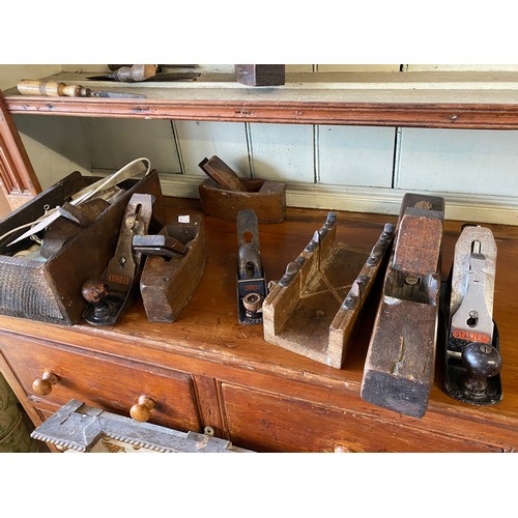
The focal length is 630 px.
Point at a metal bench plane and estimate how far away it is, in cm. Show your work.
Location: (472, 320)
Opposite edges: (472, 225), (472, 403)
Apparent size = 403 - 225 = 178 px
Actual size ~ 22.2 cm
Depth = focal length * actual size / apparent size = 630 * 22.2 / 178 = 78.6 cm
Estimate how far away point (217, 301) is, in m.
0.954
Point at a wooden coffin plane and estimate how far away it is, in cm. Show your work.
Location: (407, 313)
Opposite edges: (395, 410), (424, 197)
Apparent size = sqrt((424 - 395)**2 + (410 - 197)**2) = 215 px
Actual size ~ 26.1 cm
Depth = focal length * actual size / apparent size = 630 * 26.1 / 215 = 76.5 cm
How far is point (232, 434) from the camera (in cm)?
98.1
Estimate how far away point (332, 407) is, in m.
0.866
